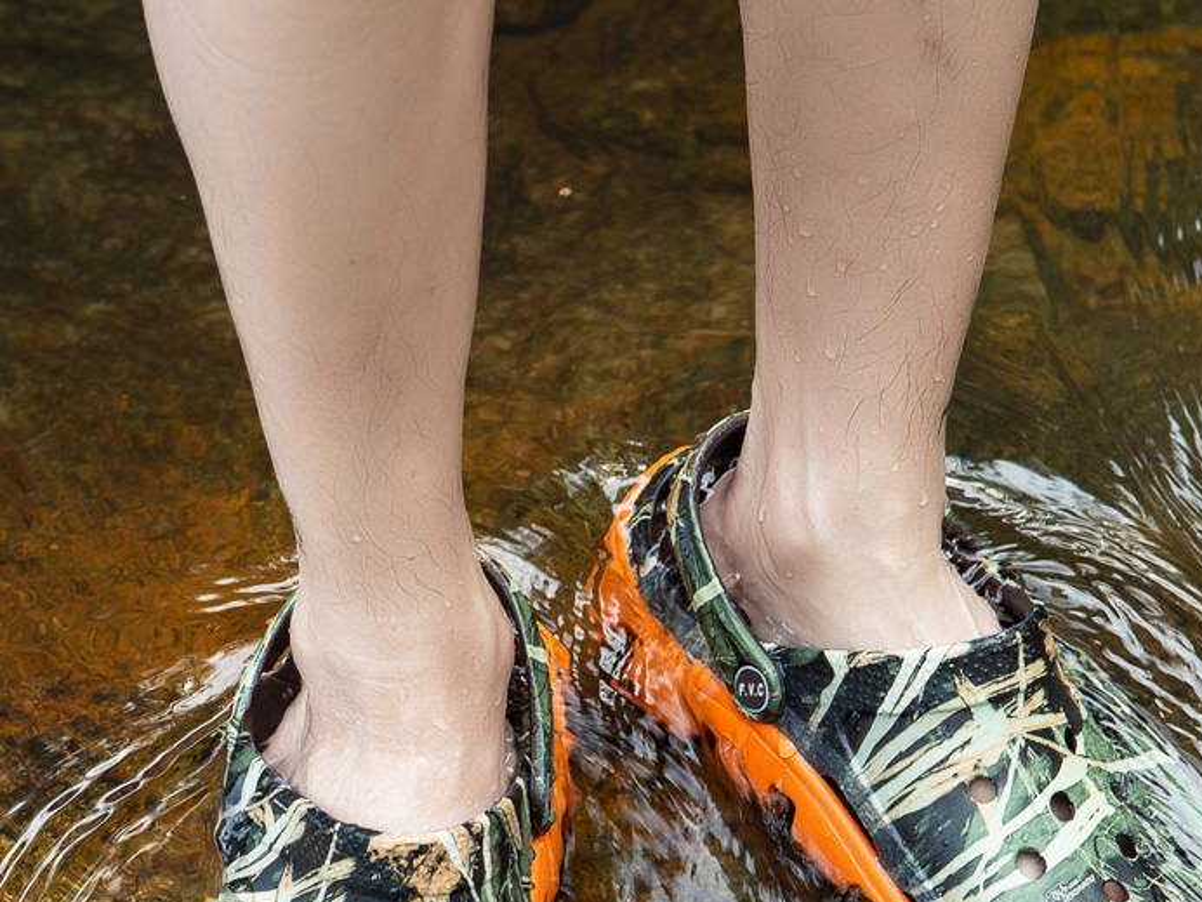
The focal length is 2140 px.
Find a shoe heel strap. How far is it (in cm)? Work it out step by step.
Pixel: (707, 584)
Opposite edges: (690, 452), (749, 716)
Size in the image = √((749 − 690)² + (716 − 452)²) = 271 px
Physical size ≈ 8.6 cm
Distance = focal length × physical size ÷ size in the image = 2140 × 8.6 ÷ 271 = 67.9 cm
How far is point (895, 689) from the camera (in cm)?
65.6
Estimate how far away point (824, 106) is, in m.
0.618
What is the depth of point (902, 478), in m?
0.666
